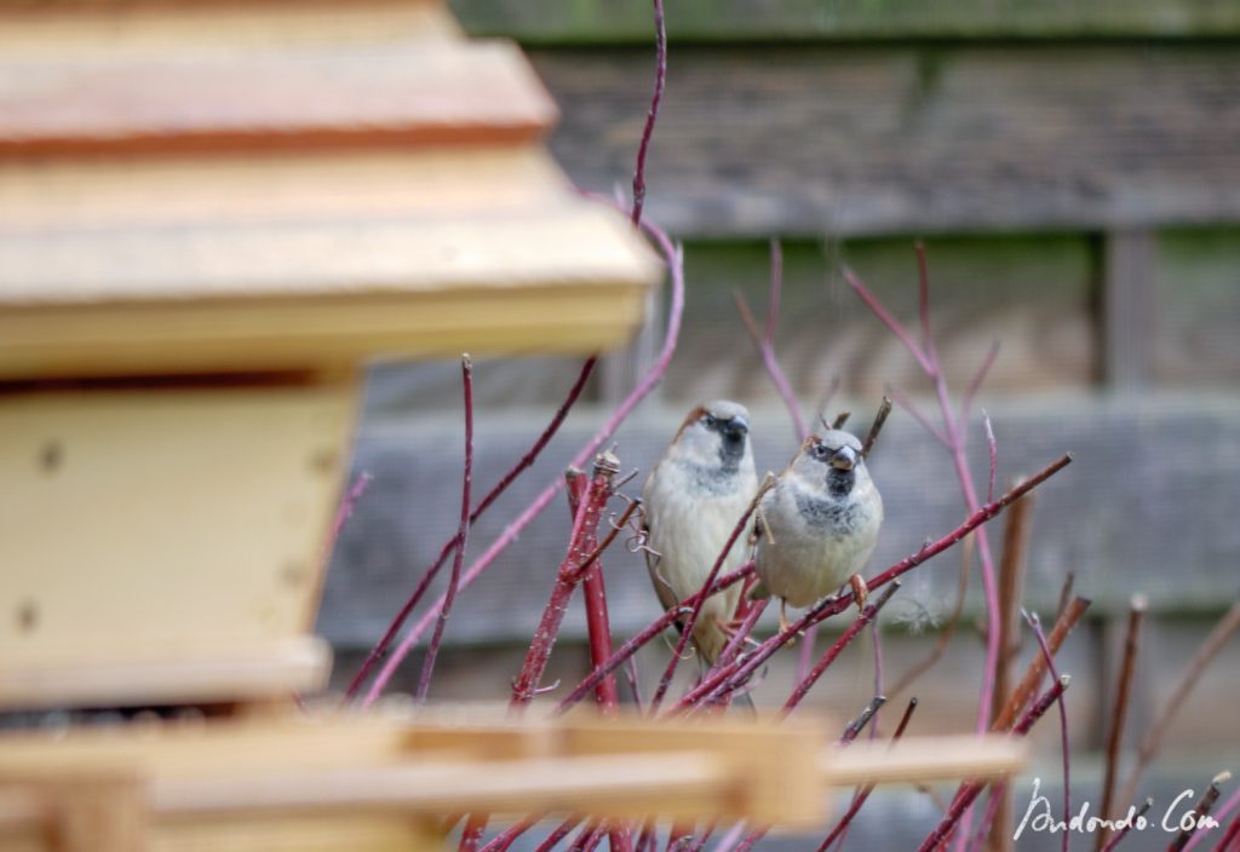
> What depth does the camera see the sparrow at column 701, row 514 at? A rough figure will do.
1.5 m
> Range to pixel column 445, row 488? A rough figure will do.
1.4 m
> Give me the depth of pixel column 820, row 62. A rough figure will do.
1.4 m
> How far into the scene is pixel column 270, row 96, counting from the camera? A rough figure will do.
0.9 m
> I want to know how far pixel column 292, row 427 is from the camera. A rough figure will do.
0.9 m
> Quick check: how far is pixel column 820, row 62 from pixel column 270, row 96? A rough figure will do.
0.6 m
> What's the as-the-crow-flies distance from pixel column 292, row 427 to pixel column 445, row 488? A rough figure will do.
0.5 m
